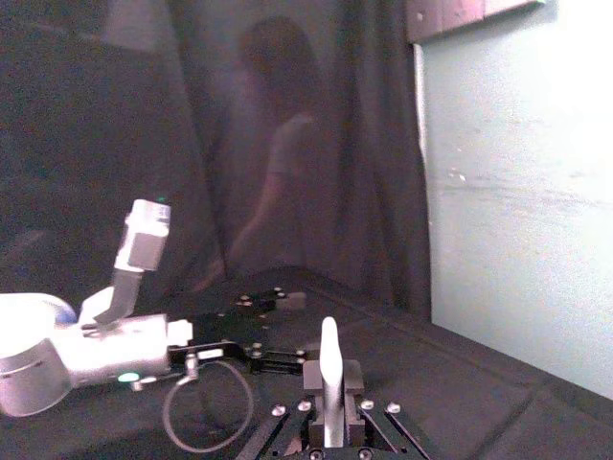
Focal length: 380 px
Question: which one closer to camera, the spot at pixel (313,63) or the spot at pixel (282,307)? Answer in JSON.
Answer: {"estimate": "spot at pixel (282,307)"}

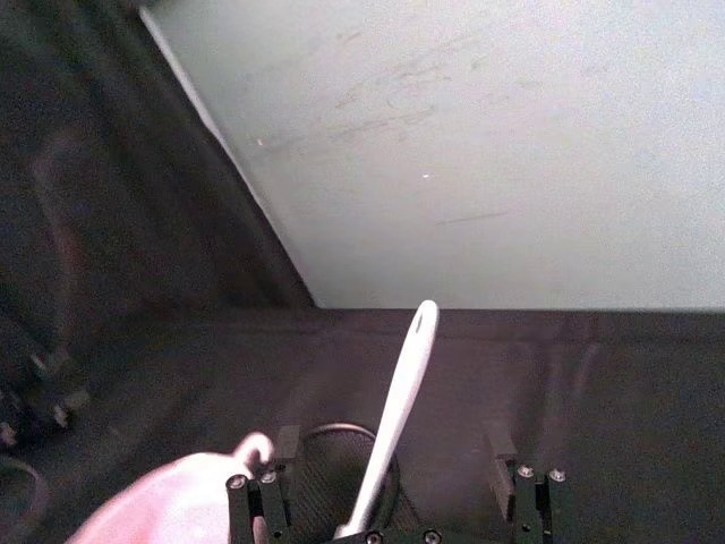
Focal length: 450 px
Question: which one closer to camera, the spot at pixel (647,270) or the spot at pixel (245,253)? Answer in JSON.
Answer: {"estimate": "spot at pixel (647,270)"}

